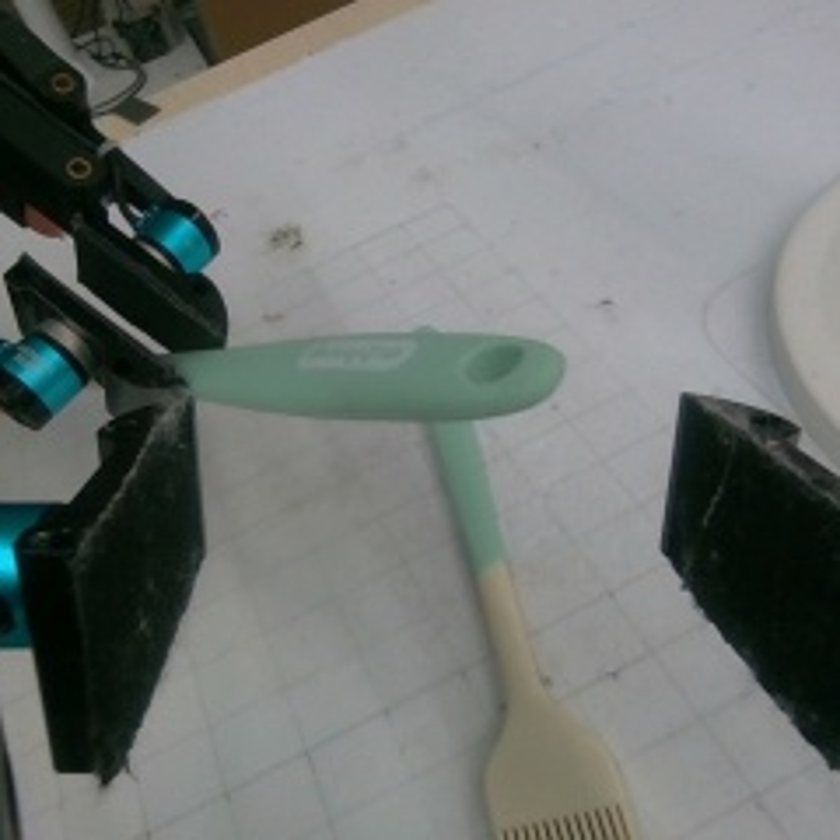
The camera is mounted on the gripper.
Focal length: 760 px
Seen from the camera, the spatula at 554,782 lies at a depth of 18.0 cm.
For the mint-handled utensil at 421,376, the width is 1.3 cm.
